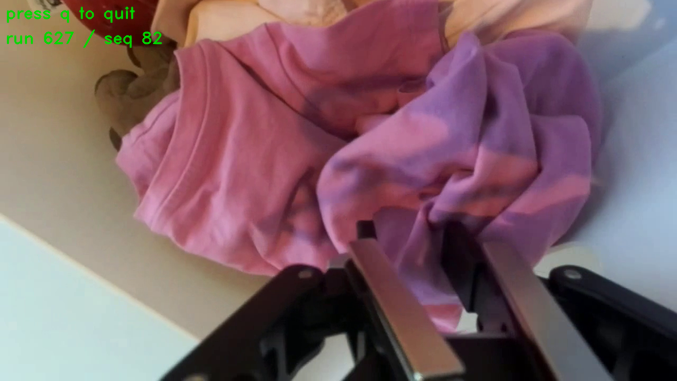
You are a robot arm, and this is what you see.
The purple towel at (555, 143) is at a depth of 13.6 cm.
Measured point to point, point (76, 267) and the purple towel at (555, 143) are 24.1 cm apart.
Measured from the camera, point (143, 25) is 22.4 cm away.
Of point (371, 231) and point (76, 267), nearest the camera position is point (371, 231).
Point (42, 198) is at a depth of 21.8 cm.
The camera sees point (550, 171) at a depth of 13.4 cm.
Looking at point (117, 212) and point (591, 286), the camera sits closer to point (591, 286).
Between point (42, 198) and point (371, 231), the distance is 19.2 cm.
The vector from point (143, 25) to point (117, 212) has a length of 11.3 cm.
